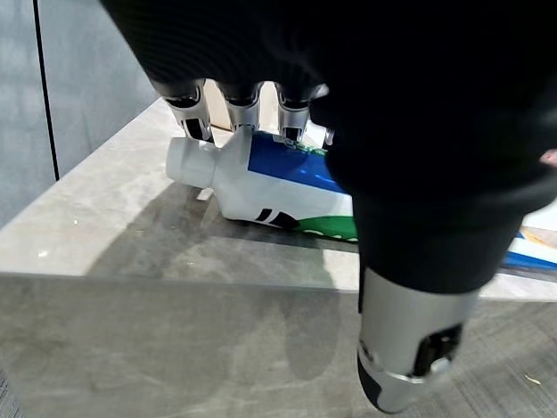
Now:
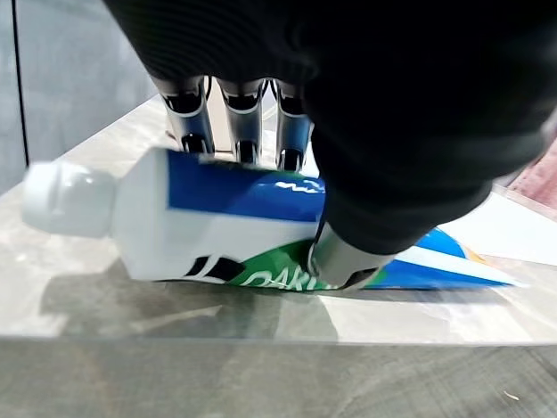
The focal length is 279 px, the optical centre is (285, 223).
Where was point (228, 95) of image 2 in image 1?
on the gripper
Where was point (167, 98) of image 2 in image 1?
on the gripper
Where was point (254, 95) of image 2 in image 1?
on the gripper
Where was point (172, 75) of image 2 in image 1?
on the gripper
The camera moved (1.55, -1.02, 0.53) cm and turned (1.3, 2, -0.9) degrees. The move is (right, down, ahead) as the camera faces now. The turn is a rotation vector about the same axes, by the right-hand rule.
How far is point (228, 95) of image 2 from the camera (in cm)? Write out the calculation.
Same point in image 1: it moves with the camera, so can't triangulate
Depth by eye ≈ 13.3 cm
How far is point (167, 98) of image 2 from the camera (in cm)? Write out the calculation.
Same point in image 1: it moves with the camera, so can't triangulate
Depth by eye ≈ 11.7 cm
